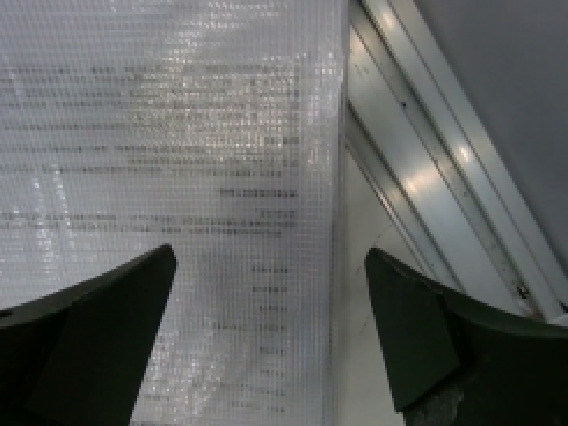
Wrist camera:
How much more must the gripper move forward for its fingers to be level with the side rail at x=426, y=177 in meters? 0.039
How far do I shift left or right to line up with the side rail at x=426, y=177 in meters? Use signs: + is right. +0.074
